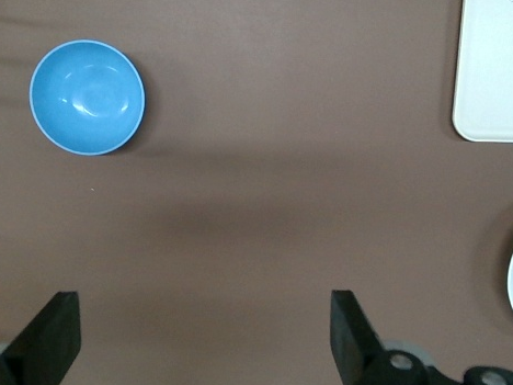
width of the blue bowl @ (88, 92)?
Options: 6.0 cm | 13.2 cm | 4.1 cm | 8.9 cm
13.2 cm
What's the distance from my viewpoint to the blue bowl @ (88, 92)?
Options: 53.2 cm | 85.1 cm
53.2 cm
